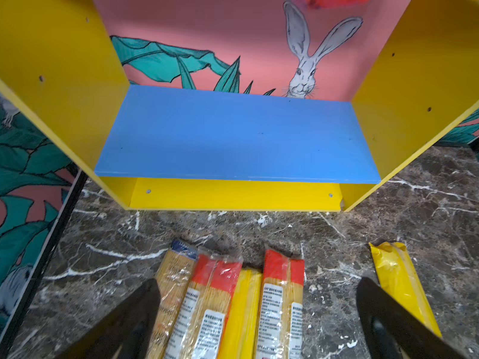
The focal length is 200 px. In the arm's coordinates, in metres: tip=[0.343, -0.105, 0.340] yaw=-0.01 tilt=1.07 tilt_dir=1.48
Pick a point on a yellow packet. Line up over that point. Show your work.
Yellow packet: at (237, 344)
Spot straight below the gripper: (233, 310)
Error right in the picture: about 0.008 m
Error up in the picture: about -0.042 m
Picture right, in the arm's axes = (cos(yaw), sin(yaw)) = (cos(-0.01), sin(-0.01)) = (1.000, -0.010)
Picture up, in the arm's axes = (-sin(yaw), cos(yaw)) = (0.010, 1.000)
Move = error right * picture right + error up * picture up = 0.008 * (1.000, -0.010) + (-0.042) * (0.010, 1.000) = (0.008, -0.042) m
Goal = tip + move = (0.343, -0.105) + (0.008, -0.042) = (0.351, -0.147) m
Distance to move = sqrt(0.008^2 + (-0.042)^2) = 0.043 m
Lined up before the move (within 0.02 m)? 0.043 >= 0.02, so no
